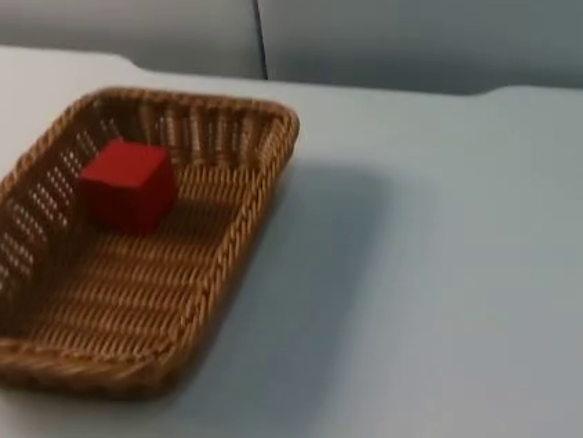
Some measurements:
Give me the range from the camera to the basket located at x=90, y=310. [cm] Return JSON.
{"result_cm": 60.2}
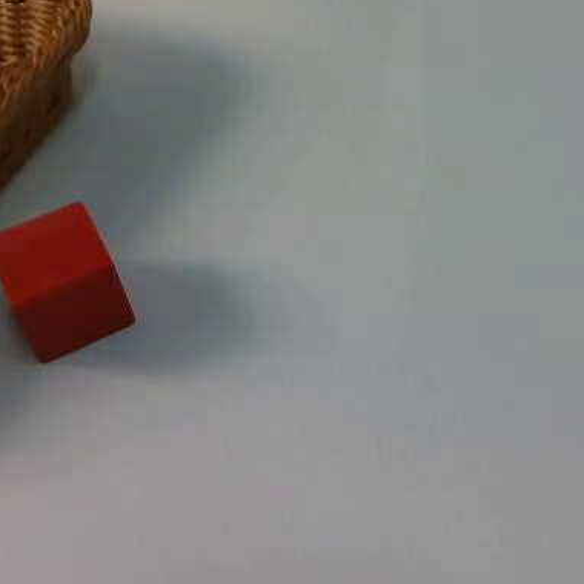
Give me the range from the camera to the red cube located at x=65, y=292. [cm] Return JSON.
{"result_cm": 44.0}
